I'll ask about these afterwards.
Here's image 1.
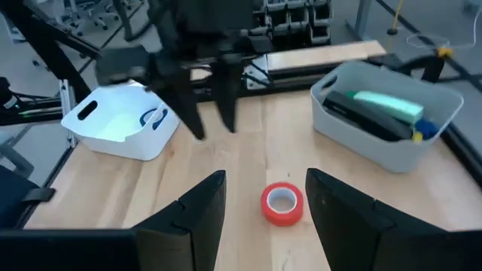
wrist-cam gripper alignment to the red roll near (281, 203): Right 0.049 m; down 0.168 m.
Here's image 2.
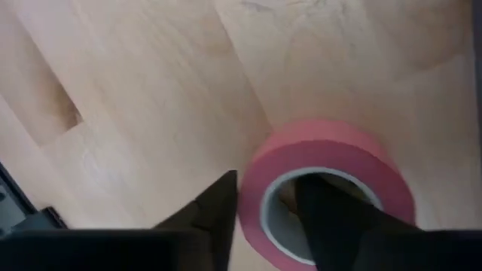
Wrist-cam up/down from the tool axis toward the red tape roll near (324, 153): Up.
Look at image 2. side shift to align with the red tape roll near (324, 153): Right 0.015 m.
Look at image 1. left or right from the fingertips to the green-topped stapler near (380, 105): Right.
